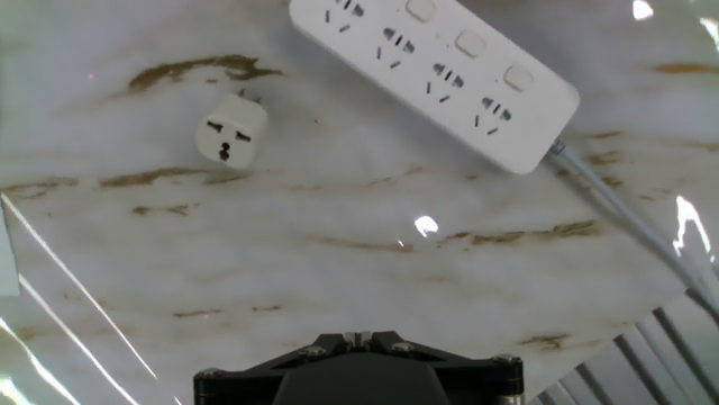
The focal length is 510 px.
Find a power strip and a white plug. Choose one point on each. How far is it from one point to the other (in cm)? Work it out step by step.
Power strip: at (418, 44), depth ≈ 34.8 cm
White plug: at (230, 129), depth ≈ 33.8 cm
Gap across the image ≈ 13.9 cm
Depth gap = 34.8 - 33.8 = 1.0 cm
Straight-line distance = √(gap across the image² + depth gap²) = √(13.9² + 1.0²) = 13.9 cm
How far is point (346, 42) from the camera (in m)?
0.346
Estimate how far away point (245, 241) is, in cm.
39.2
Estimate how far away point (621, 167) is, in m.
0.401
